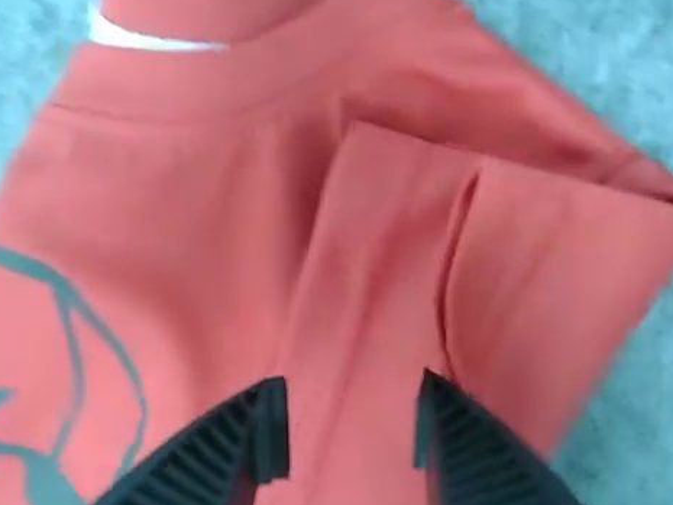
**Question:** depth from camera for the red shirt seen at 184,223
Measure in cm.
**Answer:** 16.6 centimetres

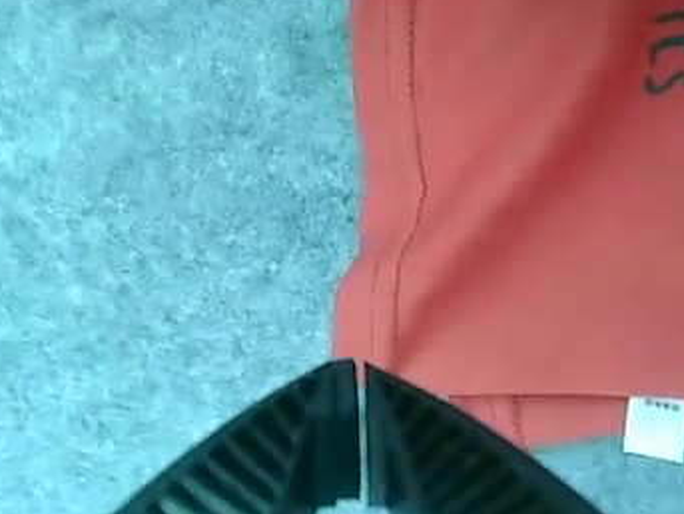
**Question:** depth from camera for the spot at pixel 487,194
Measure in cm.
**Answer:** 20.1 centimetres

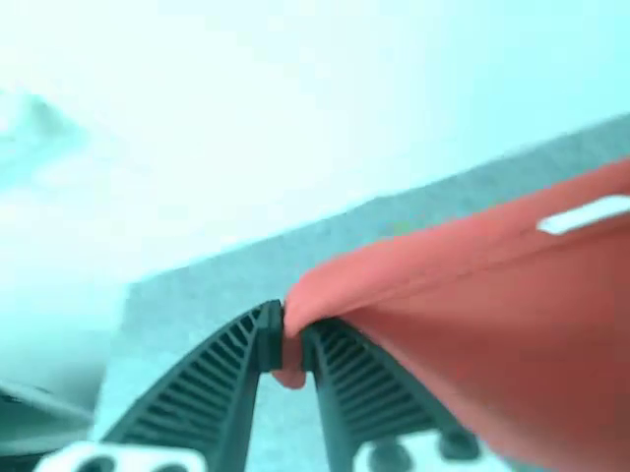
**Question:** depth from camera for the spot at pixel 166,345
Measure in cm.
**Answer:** 54.4 centimetres

